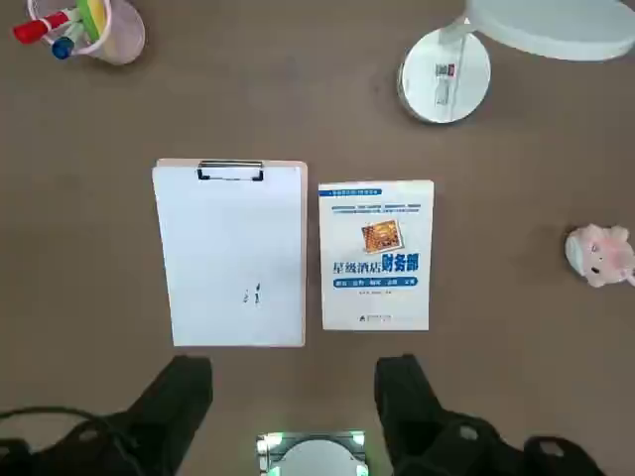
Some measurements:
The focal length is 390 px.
Give me the width of the book at (375, 223), please. Give it in cm. Round it.
About 17 cm.

From where this photo was taken, how far away is the book at (375, 223), in cm? Round it.
Roughly 58 cm from the viewpoint.

